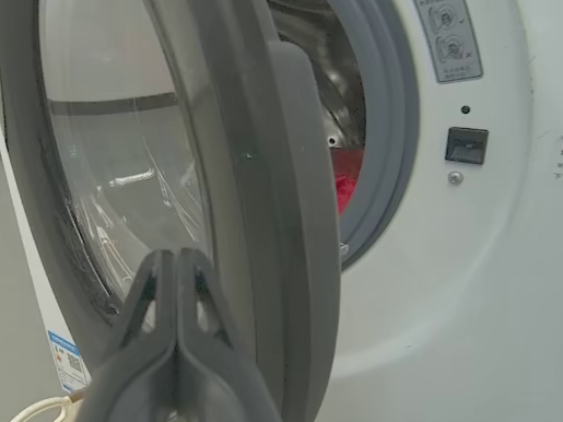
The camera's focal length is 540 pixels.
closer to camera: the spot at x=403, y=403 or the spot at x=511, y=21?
the spot at x=511, y=21

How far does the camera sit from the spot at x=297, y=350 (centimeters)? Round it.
19 centimeters

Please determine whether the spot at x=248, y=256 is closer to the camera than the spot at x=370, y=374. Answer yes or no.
yes

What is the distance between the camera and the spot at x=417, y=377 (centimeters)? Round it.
42 centimeters

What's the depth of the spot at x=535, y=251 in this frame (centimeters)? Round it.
34 centimeters

